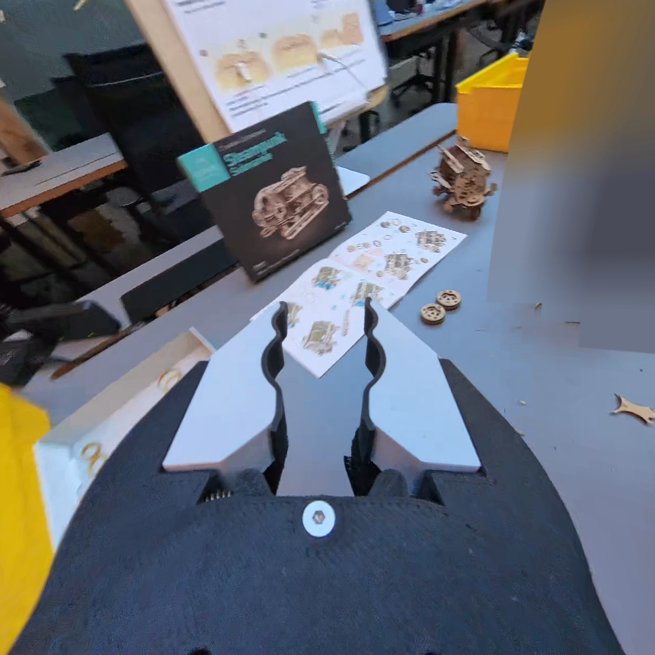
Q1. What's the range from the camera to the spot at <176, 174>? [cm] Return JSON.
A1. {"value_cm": 109.4}

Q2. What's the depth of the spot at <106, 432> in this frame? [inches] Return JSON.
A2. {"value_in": 12.0}

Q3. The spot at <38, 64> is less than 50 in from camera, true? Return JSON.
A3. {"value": false}

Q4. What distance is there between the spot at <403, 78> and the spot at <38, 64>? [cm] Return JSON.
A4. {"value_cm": 406.3}

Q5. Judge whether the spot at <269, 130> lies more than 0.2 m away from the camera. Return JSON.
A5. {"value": true}

